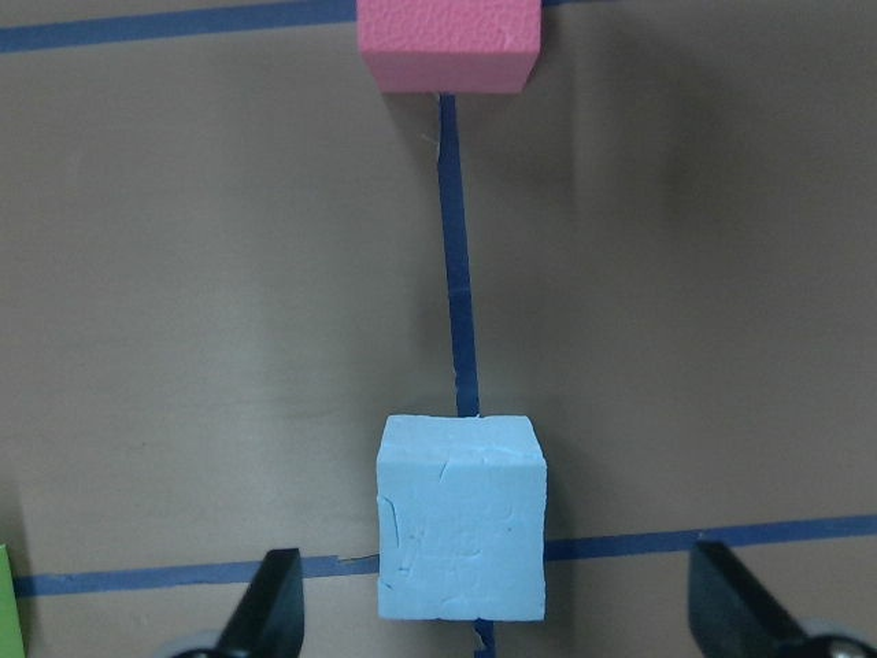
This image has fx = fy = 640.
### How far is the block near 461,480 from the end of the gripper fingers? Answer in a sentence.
The block near 461,480 is located 6.3 centimeters from the end effector's fingertips.

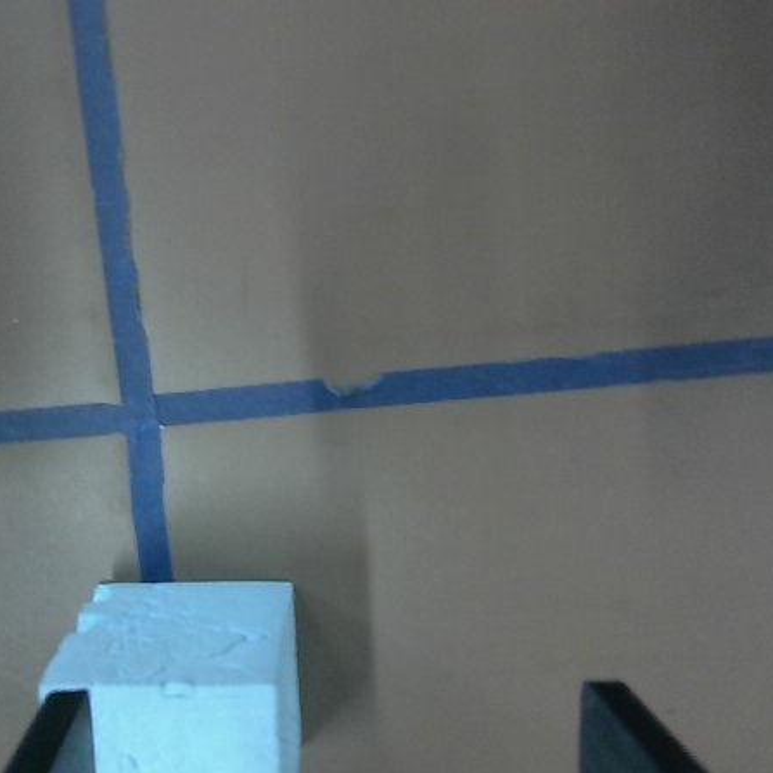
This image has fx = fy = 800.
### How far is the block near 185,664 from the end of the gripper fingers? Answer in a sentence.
The block near 185,664 is located 5.1 centimeters from the end effector's fingertips.

